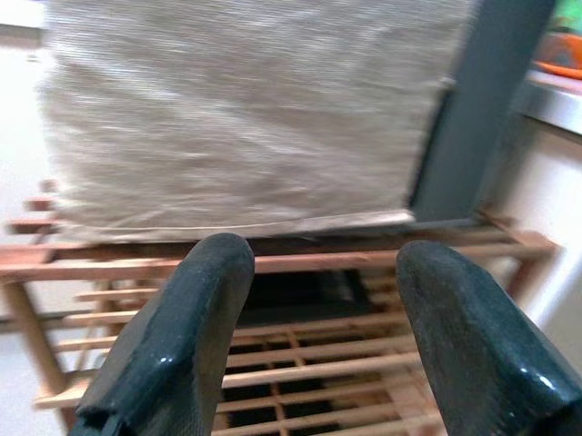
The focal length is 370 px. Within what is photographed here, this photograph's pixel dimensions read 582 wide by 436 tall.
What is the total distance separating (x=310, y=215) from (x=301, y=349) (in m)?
0.244

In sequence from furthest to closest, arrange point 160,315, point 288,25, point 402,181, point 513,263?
point 513,263 → point 402,181 → point 288,25 → point 160,315

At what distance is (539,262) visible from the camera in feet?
1.472

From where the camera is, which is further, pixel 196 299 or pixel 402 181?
pixel 402 181

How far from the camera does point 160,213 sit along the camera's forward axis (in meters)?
0.303

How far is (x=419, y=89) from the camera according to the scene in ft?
0.971

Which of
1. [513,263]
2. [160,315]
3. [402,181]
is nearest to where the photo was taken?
[160,315]

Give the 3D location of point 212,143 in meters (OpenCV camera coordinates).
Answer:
(-0.061, -0.056, 0.280)

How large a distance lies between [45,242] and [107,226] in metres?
0.083

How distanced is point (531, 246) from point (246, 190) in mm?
336

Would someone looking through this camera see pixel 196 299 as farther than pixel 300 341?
No

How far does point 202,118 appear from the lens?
269 millimetres

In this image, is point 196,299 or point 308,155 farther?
point 308,155

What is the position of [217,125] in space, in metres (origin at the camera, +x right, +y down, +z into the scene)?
(-0.056, -0.068, 0.274)

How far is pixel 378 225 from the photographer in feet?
1.201

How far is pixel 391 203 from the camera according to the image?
1.156 feet

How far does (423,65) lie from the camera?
285 millimetres

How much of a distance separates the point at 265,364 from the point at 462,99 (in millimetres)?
391

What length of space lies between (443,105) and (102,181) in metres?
0.282

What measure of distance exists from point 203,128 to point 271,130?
5.1cm

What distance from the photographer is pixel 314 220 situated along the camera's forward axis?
0.339m

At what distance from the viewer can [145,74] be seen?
0.248 m

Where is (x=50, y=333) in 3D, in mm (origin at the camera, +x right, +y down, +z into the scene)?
(-247, 119, 375)
